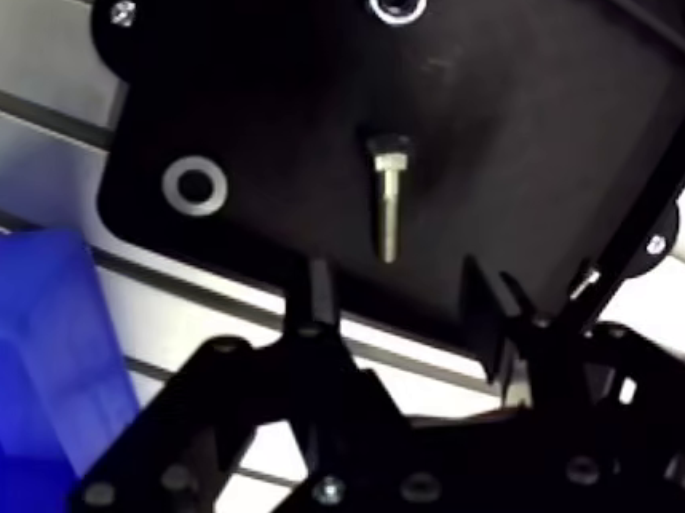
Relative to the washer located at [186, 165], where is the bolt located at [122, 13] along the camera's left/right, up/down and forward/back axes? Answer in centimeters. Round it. Left: 2 cm, up: 5 cm, back: 3 cm.
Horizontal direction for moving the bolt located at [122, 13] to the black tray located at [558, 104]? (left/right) Right.
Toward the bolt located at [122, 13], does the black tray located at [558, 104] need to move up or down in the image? Up.
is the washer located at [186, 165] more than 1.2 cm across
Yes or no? Yes.
